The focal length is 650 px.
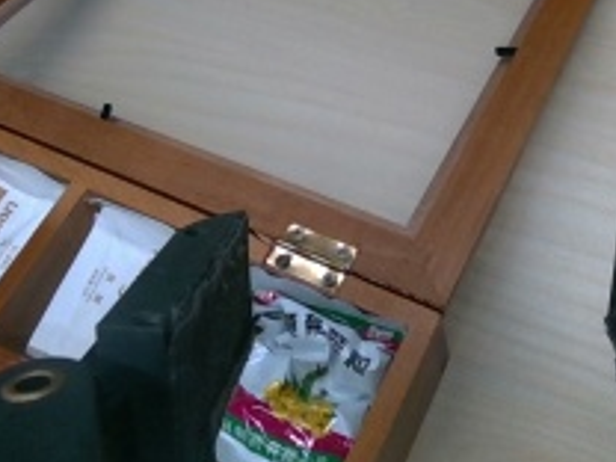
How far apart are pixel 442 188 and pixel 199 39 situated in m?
0.166

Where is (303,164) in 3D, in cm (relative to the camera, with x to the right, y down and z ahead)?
(-0.1, -2.8, 27.0)

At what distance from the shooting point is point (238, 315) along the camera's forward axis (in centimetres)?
9.2

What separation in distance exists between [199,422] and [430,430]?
0.153m

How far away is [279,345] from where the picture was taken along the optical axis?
0.191 meters

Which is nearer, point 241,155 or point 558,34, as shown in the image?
point 558,34

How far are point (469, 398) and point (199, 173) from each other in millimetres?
119

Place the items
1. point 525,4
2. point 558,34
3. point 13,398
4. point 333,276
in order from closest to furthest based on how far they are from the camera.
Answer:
1. point 13,398
2. point 333,276
3. point 558,34
4. point 525,4

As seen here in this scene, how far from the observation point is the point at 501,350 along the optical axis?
21.9 centimetres

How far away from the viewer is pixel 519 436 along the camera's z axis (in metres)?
0.206

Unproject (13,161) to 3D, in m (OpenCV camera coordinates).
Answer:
(-0.105, -0.025, 0.243)

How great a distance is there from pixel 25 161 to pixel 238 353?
177 millimetres

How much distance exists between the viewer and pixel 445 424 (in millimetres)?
214

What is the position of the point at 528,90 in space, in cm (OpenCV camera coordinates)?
(7.9, -5.0, 22.0)

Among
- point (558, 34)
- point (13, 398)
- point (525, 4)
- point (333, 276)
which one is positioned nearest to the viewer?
point (13, 398)

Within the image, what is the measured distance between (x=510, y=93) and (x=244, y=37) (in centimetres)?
14.2

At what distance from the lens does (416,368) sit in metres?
0.172

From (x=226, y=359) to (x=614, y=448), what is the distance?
16.3cm

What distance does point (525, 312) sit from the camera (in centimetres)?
22.2

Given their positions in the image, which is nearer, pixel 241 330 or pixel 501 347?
pixel 241 330

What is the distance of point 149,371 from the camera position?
70 millimetres

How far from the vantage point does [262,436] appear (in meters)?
0.178
